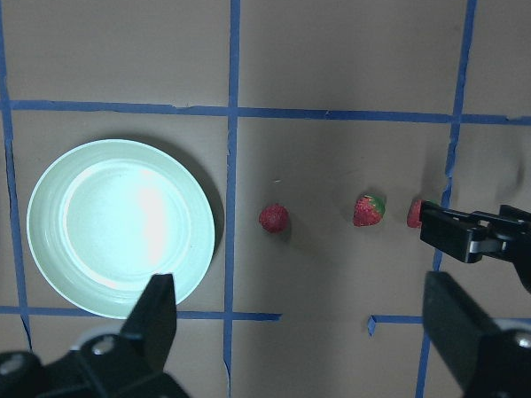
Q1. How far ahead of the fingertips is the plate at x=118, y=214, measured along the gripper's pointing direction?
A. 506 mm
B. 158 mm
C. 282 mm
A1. C. 282 mm

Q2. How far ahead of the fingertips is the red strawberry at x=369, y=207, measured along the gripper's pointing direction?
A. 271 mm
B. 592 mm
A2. A. 271 mm

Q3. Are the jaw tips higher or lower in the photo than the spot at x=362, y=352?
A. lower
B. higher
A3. B. higher

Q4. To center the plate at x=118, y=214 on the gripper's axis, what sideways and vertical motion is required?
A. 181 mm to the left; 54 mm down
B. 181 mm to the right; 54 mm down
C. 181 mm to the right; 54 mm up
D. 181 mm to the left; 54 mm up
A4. A. 181 mm to the left; 54 mm down

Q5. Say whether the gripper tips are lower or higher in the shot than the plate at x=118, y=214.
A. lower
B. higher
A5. A. lower

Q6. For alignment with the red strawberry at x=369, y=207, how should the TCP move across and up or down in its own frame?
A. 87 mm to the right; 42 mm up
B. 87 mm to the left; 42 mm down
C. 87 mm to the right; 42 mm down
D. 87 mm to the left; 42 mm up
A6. C. 87 mm to the right; 42 mm down

